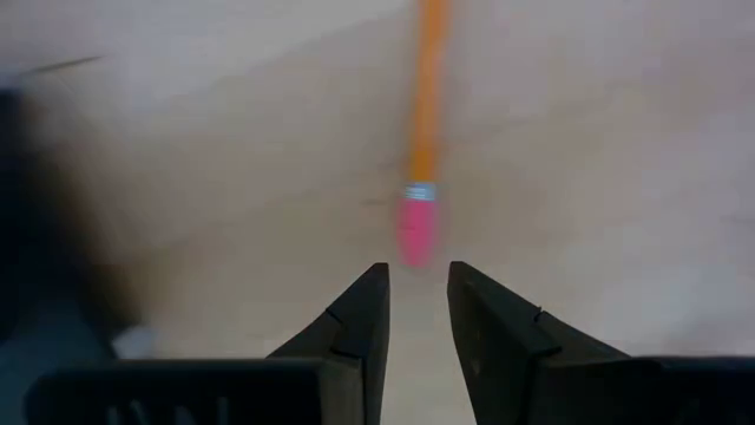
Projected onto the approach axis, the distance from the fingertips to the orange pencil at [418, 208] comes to 3.2 centimeters.
